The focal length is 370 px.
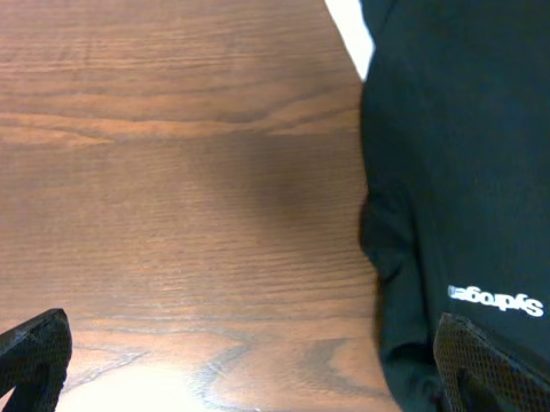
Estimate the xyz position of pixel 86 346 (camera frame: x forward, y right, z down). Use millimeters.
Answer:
(278, -146, 109)

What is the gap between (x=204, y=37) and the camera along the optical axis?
0.362 metres

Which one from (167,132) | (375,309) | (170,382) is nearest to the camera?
(170,382)

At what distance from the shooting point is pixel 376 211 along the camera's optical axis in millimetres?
322

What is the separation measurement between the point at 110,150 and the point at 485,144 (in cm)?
32.3

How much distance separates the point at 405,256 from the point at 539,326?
0.106 m

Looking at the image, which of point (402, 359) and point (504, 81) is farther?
point (504, 81)

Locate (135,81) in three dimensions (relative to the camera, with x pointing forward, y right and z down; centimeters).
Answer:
(34.2, -13.2, -11.8)

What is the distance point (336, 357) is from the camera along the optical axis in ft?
0.972

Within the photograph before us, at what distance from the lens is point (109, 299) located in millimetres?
289

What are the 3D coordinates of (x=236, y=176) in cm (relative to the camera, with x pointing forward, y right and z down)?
(32.7, -3.4, -2.6)

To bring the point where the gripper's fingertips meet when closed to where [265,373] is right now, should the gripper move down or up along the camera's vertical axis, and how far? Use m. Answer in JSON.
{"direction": "down", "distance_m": 0.095}

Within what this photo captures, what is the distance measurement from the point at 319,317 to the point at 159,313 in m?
0.128

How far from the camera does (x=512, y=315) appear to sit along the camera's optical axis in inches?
11.31

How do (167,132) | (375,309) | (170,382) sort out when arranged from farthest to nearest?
(167,132) → (375,309) → (170,382)

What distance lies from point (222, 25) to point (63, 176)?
0.211 m

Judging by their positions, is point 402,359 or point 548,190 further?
point 548,190

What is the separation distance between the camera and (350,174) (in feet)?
1.111

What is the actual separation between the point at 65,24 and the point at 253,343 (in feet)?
1.148

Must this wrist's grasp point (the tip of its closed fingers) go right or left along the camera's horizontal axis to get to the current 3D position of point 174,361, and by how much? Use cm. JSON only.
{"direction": "left", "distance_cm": 7.1}

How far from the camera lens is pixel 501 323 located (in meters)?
0.287

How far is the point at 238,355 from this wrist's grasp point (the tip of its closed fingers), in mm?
212

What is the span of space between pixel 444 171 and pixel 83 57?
0.346 meters

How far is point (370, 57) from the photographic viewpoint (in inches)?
14.37

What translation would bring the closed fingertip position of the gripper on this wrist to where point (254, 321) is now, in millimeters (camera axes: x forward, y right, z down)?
(202, -10, 58)

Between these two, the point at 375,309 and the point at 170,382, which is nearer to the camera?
the point at 170,382

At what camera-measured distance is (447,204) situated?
1.019 ft
